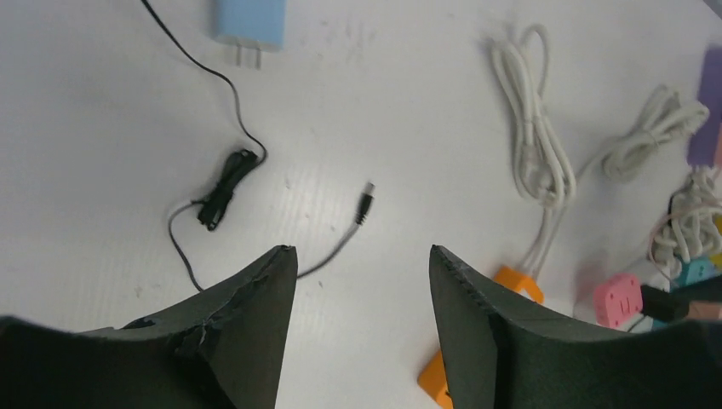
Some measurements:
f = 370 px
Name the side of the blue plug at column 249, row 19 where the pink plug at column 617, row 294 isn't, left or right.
left
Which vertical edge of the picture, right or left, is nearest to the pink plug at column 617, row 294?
right
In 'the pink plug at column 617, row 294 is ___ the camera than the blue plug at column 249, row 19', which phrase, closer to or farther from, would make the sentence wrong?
closer to
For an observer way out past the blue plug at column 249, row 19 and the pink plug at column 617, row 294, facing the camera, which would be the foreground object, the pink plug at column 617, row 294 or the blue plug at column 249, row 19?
the pink plug
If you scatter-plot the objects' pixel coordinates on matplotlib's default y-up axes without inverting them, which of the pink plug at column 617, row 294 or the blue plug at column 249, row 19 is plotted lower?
the blue plug
